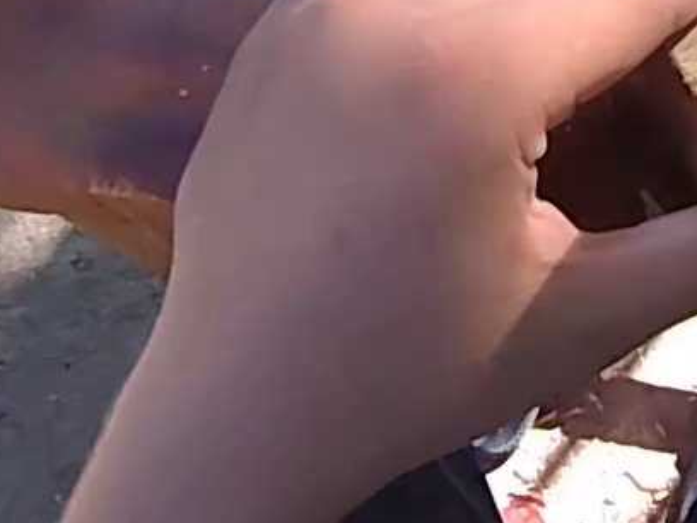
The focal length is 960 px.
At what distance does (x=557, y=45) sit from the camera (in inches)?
6.16

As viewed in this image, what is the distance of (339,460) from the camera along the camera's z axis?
18.3 cm

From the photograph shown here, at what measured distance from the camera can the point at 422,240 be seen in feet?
0.52

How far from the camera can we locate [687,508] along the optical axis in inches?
39.33

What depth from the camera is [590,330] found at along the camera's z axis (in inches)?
6.81

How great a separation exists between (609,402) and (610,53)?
3.100 ft

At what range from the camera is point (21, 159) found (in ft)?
0.78

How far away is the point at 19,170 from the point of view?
238mm

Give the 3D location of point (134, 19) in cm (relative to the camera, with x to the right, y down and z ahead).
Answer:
(-5.0, -5.9, 23.9)

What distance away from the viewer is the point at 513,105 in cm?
15.3

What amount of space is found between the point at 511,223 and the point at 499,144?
0.050 feet

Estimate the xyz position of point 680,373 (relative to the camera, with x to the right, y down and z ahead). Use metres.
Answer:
(0.372, 0.124, 1.039)

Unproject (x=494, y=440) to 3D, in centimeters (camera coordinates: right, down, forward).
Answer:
(16.1, 18.8, 103.6)

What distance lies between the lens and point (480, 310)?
0.17 m
